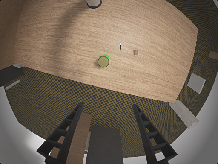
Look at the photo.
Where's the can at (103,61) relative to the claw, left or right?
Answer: left
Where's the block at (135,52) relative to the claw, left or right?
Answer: right
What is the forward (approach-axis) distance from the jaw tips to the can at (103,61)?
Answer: 0.271 metres
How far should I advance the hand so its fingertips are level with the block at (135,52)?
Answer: 0.391 metres
